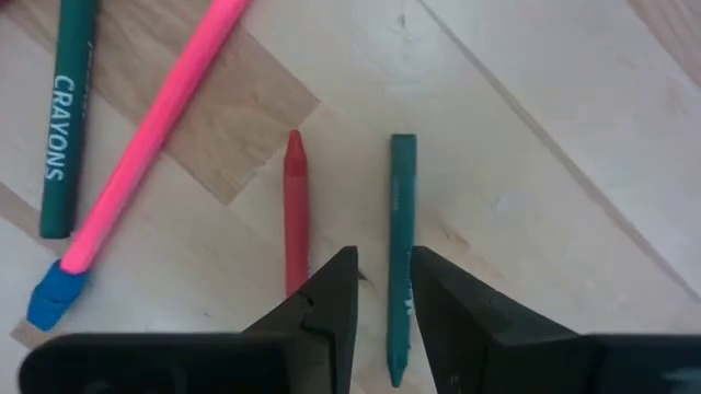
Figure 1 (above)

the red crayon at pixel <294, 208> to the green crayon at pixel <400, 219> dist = 3.4 cm
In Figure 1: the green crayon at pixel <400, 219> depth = 11.5 cm
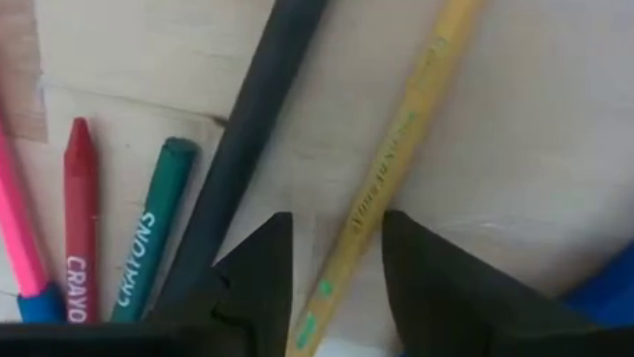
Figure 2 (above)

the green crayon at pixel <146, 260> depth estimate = 11.6 cm
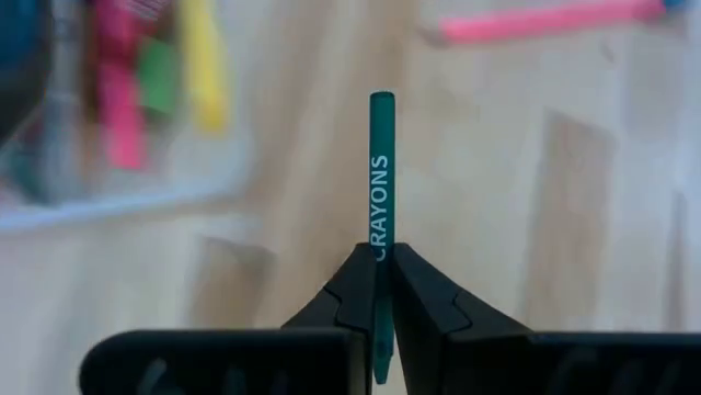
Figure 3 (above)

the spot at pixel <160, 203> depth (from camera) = 16.9 cm
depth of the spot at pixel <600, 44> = 21.7 cm
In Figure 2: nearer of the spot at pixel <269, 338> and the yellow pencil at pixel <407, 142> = the spot at pixel <269, 338>
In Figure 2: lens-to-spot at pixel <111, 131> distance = 11.1 cm
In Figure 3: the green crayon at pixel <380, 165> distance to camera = 9.6 cm
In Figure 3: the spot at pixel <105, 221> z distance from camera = 16.5 cm
